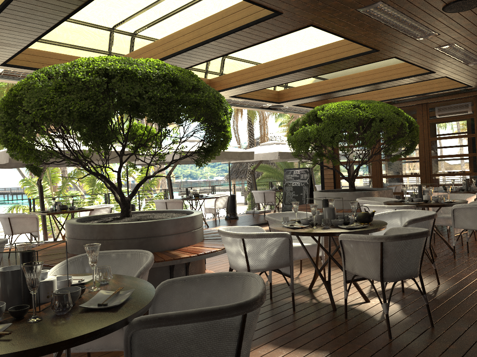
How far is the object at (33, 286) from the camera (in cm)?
165.8
